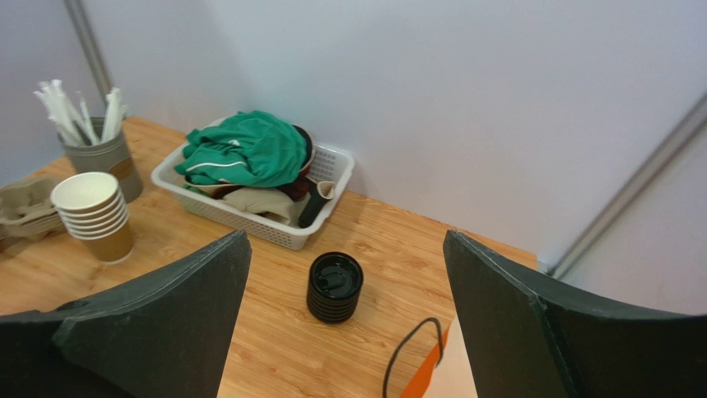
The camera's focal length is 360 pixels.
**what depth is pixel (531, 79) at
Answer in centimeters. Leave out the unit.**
57.5

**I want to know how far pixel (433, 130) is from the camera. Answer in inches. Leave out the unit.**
27.4

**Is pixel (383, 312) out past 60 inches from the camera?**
No

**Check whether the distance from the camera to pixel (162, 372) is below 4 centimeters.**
No

